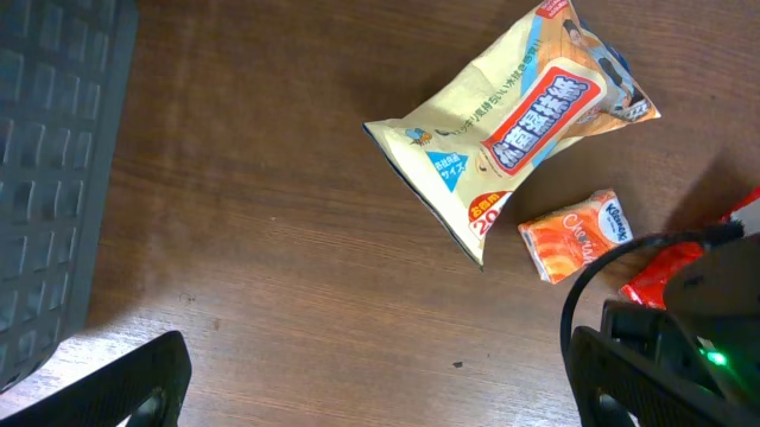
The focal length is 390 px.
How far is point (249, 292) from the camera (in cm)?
33.9
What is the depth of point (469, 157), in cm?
27.3
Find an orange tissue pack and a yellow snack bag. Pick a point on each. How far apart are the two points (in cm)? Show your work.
Orange tissue pack: pixel (576, 239), depth ≈ 29.8 cm
Yellow snack bag: pixel (511, 131), depth ≈ 28.6 cm
Difference across the image ≈ 9.8 cm
Depth difference = 29.8 - 28.6 = 1.2 cm
Total distance = √(difference across the image² + depth difference²) = √(9.8² + 1.2²) = 9.9 cm
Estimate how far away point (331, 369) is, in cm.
34.2
